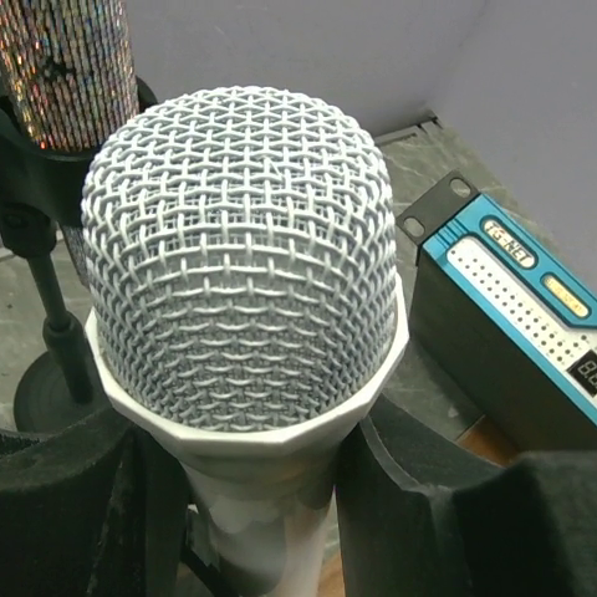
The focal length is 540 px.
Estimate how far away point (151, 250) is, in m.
0.068
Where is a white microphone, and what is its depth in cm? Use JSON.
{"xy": [241, 287], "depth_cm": 6.6}
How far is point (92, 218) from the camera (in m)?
0.073
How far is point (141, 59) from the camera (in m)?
0.459
